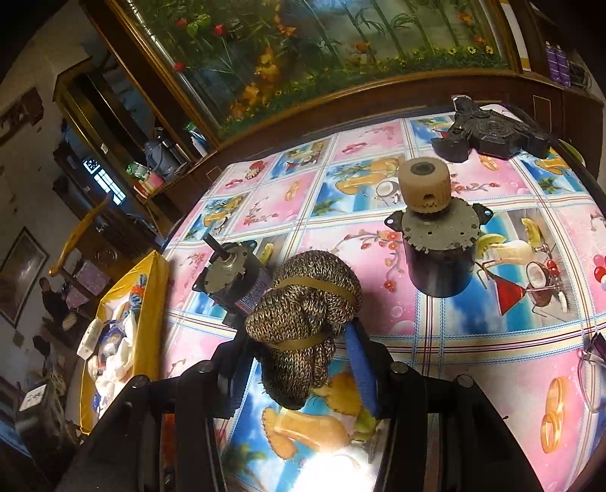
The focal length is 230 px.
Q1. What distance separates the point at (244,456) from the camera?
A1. 139 mm

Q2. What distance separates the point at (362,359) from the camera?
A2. 86 mm

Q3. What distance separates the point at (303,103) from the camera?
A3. 1020 mm

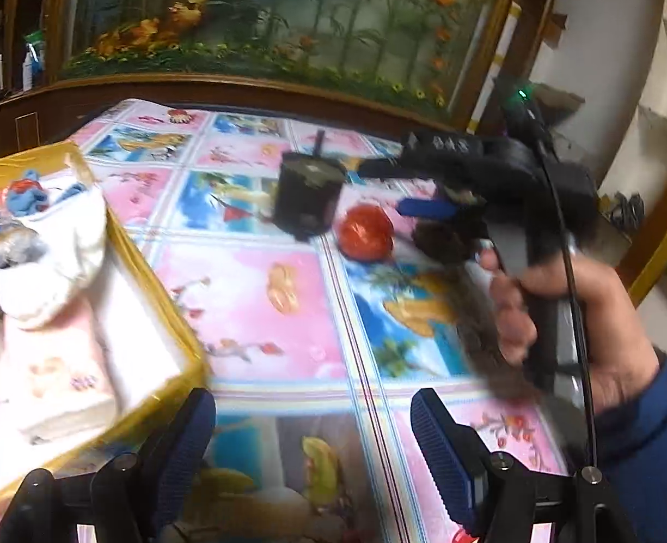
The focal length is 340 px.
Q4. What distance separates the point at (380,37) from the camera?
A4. 1191 mm

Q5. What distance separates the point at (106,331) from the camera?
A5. 166 mm

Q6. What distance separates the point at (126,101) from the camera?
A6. 503 mm

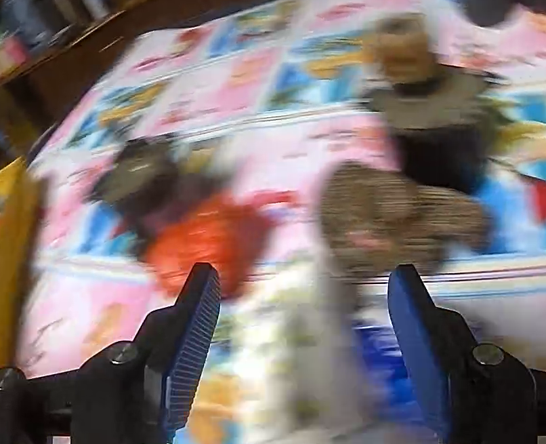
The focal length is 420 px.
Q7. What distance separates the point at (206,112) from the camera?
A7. 396 mm

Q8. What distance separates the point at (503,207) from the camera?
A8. 191 mm

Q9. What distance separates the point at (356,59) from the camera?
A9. 342 mm

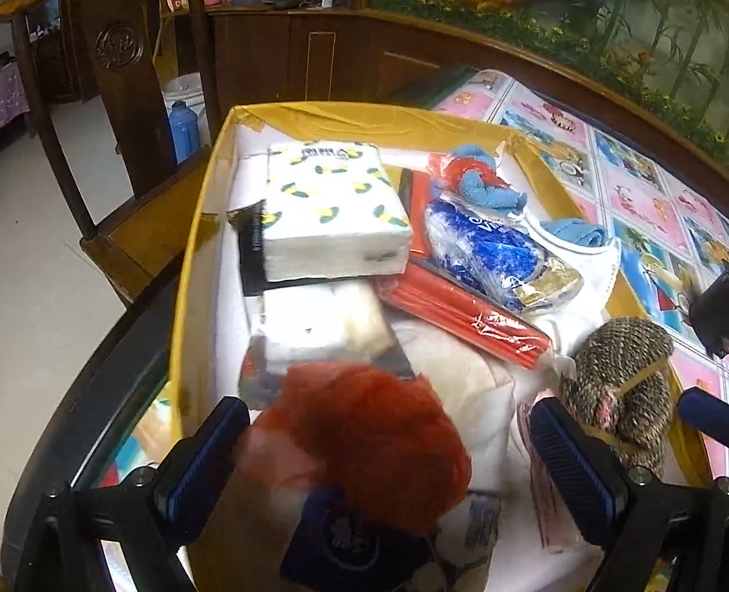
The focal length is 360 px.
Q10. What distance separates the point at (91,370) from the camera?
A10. 157 mm

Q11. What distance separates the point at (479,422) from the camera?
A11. 125 mm

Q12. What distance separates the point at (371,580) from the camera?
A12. 92 mm

